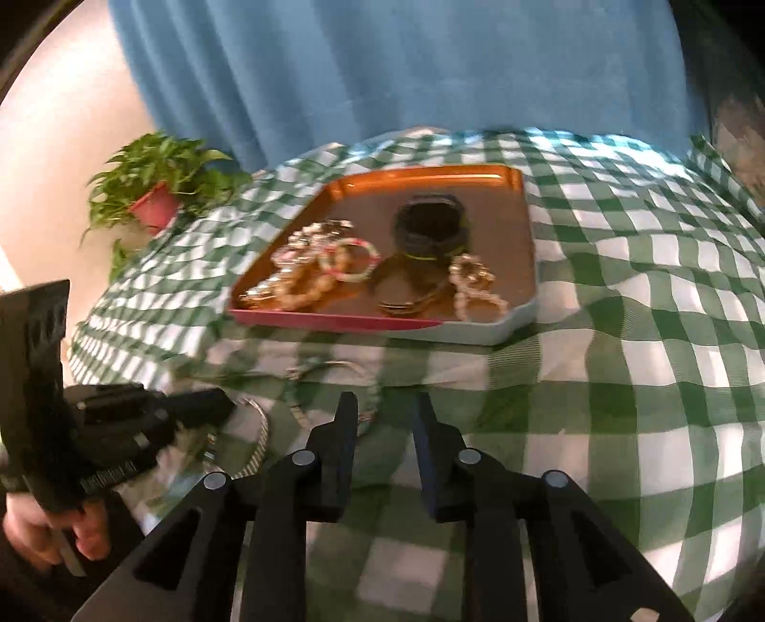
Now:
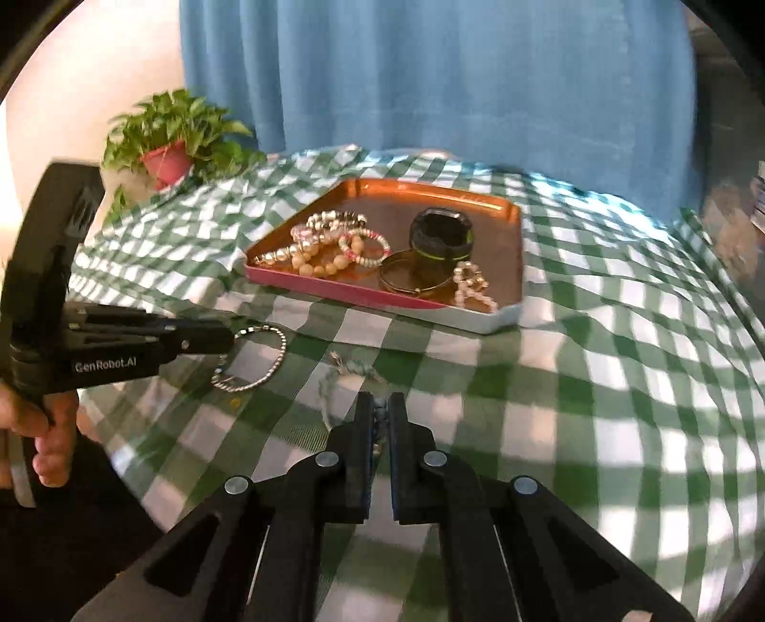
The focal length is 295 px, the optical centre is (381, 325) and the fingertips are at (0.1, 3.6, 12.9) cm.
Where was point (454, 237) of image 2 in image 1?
[446, 227]
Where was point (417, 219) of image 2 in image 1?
[399, 215]
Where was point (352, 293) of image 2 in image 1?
[337, 323]
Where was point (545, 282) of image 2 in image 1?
[562, 257]
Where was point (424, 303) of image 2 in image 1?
[415, 322]
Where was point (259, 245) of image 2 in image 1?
[243, 280]
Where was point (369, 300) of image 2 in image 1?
[357, 328]
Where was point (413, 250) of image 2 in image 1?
[400, 253]
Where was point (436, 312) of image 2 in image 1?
[432, 330]
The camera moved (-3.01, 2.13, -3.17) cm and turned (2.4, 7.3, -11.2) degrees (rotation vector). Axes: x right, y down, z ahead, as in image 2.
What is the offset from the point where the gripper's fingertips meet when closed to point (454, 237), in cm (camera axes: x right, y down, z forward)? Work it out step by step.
In image 1: (446, 227)
Lens distortion: small
Without the rotation = (446, 227) rotated by (-2.4, -7.3, 11.2) degrees = (423, 253)
Shift in x = 423 − 454 = -31 px
Pixels from centre = 423 − 381 = 42 px
Depth = (focal length × move right − pixels from centre × move ahead) ÷ shift = (295 × (-3.01) − 42 × (-3.17)) ÷ (-31) = (-887.95 − (-133.14)) ÷ (-31) = -754.81 ÷ (-31) = 24.3 cm
Right of the camera ≈ 6.4 cm
Down from the camera ≈ -7.6 cm
From the fingertips = (right, down, depth) − fingertips = (6.4, -7.6, 24.3) − (0.1, 3.6, 12.9) = (6.3, -11.2, 11.4) cm
If I closed now, would that point be between the fingertips? no
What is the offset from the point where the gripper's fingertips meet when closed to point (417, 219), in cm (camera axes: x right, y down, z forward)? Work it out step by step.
In image 1: (399, 215)
Lens distortion: small
Without the rotation = (399, 215) rotated by (-2.4, -7.3, 11.2) degrees = (381, 231)
Shift in x = 381 − 417 = -36 px
Pixels from centre = 381 − 381 = 0 px
Depth = (focal length × move right − pixels from centre × move ahead) ÷ shift = (295 × (-3.01) − 0 × (-3.17)) ÷ (-36) = (-887.95 − 0) ÷ (-36) = -887.95 ÷ (-36) = 24.7 cm
Right of the camera ≈ 3.2 cm
Down from the camera ≈ -9.3 cm
From the fingertips = (right, down, depth) − fingertips = (3.2, -9.3, 24.7) − (0.1, 3.6, 12.9) = (3.1, -12.9, 11.8) cm
If I closed now, would that point be between the fingertips? no
